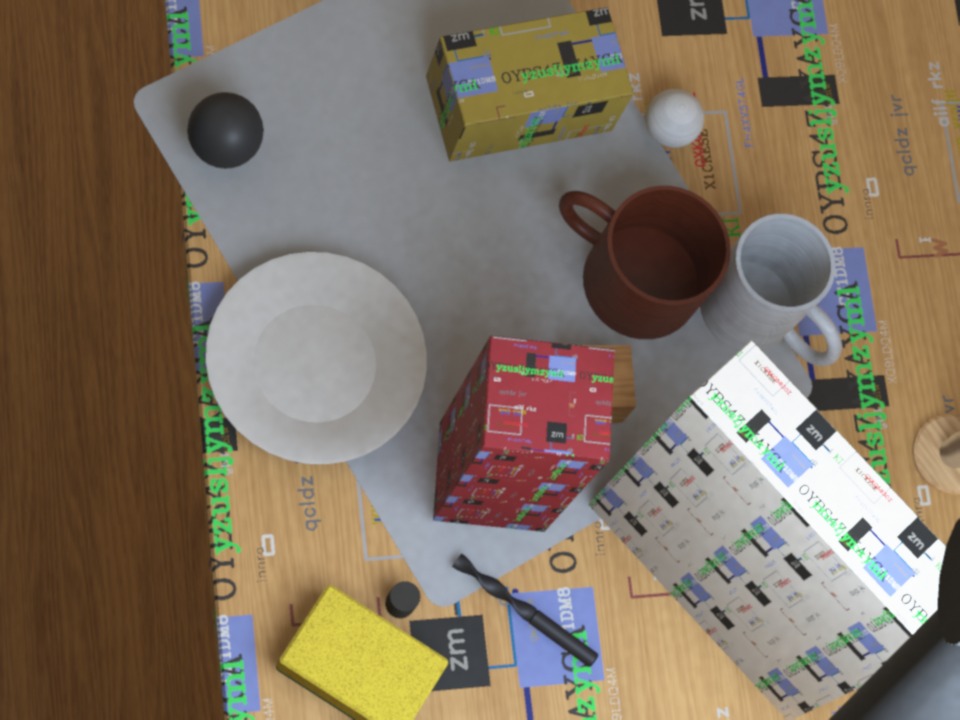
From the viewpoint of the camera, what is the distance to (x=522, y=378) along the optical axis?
1.402 metres

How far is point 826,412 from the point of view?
64.82 inches

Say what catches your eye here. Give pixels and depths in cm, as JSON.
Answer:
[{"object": "box", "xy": [528, 83], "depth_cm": 160.3}, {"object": "plate", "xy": [316, 358], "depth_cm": 159.0}]

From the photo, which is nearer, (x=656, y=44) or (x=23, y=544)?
(x=656, y=44)

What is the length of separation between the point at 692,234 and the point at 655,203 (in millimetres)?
40

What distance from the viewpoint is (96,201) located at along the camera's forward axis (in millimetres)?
2449

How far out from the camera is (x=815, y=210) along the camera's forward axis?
5.543 feet

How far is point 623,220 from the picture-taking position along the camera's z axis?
163.0 cm

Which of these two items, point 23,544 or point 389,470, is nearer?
point 389,470

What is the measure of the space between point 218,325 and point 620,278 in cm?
27.0

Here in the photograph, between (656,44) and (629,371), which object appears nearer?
(629,371)

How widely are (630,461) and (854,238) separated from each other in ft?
1.021

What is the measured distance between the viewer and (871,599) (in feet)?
4.367

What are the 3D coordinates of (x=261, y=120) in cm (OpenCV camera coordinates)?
(-14.9, -16.3, 159.9)

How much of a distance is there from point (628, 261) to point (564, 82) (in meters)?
0.136

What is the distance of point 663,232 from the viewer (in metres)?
1.659

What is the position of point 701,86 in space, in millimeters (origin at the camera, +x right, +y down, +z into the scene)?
(160, -198, 1702)

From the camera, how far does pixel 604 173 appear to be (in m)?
1.669
